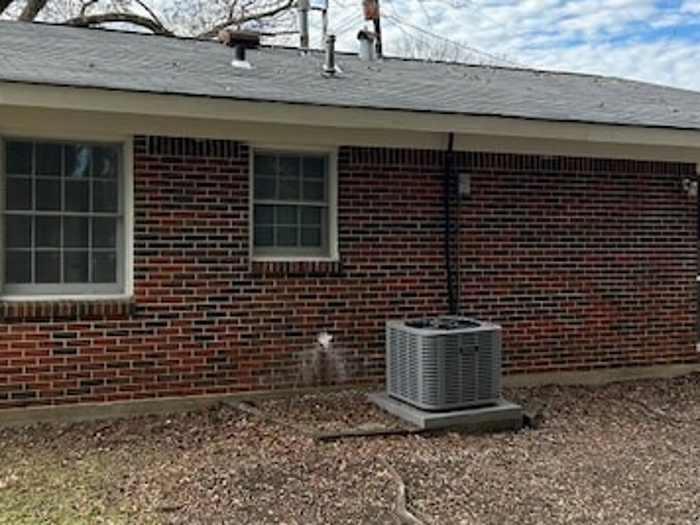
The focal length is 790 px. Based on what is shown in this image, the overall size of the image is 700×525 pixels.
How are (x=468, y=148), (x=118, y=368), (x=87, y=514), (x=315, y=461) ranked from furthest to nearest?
(x=468, y=148) > (x=118, y=368) > (x=315, y=461) > (x=87, y=514)

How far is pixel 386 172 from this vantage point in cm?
749

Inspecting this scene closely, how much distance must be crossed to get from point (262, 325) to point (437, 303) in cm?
179

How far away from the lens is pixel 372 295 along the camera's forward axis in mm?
7509

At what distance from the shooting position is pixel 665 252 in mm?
8931

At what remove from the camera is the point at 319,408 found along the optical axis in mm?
6826

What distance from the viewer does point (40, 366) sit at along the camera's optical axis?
20.3 ft

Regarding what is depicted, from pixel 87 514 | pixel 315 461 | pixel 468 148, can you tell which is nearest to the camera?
pixel 87 514

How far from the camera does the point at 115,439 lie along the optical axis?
583 centimetres

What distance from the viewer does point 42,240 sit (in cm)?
634

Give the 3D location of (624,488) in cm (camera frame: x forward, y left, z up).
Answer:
(505, -168, -139)

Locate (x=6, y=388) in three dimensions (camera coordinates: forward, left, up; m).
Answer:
(6.08, 2.70, -0.99)

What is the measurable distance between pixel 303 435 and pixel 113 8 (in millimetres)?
15858

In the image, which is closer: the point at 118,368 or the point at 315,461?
the point at 315,461

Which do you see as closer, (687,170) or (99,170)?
(99,170)

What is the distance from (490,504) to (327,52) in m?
5.83

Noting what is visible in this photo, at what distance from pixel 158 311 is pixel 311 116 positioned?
2079 mm

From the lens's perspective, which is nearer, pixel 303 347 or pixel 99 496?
pixel 99 496

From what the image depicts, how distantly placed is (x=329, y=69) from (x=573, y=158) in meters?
2.76

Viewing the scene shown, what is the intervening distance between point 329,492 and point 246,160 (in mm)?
3209

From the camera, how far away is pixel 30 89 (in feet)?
18.2

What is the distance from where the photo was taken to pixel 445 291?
25.6ft

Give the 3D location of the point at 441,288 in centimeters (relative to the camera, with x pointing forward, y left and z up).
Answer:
(780, -87, -24)
